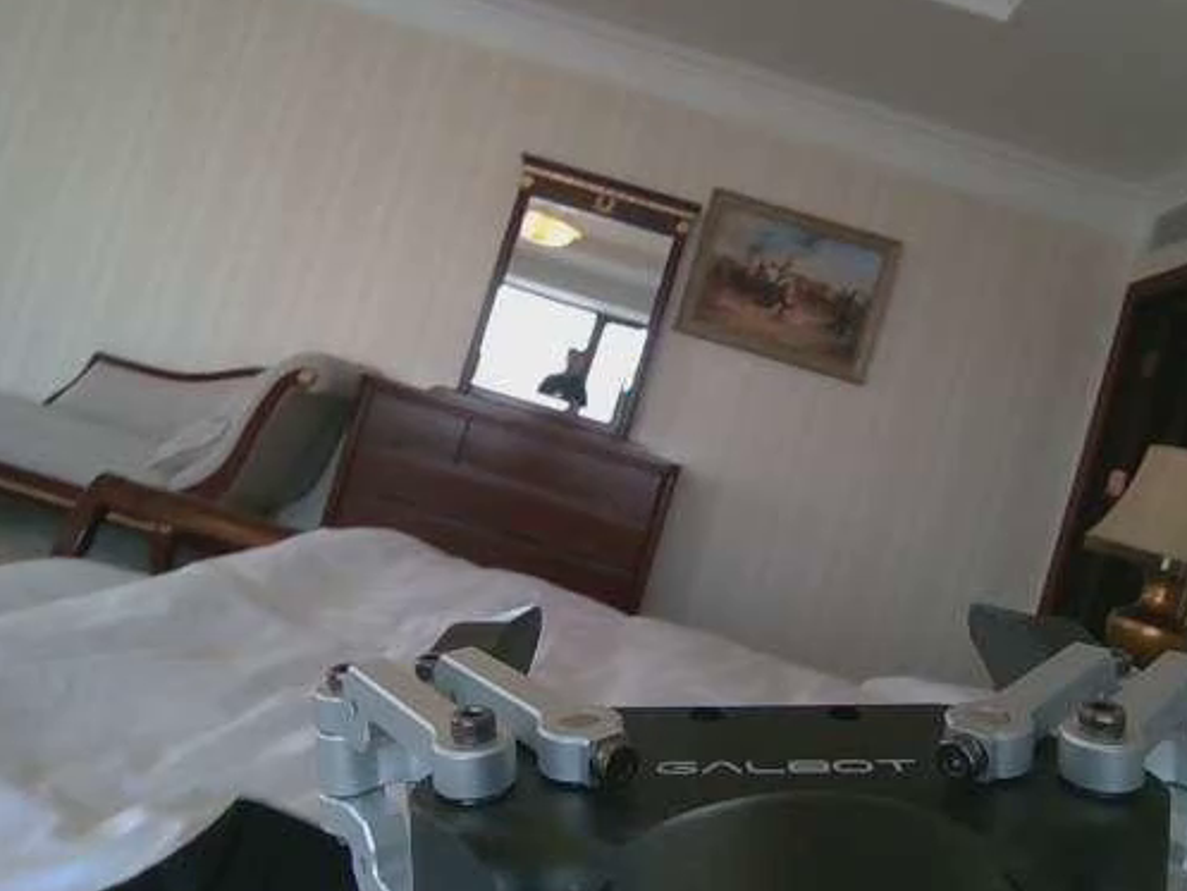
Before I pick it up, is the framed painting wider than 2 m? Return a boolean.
False

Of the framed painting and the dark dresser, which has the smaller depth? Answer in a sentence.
Of the two, the framed painting and the dark dresser, the one nearest the camera is the dark dresser.

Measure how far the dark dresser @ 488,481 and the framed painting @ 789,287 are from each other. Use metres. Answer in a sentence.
The estimated distance from the framed painting @ 789,287 to the dark dresser @ 488,481 is 1.40 m.

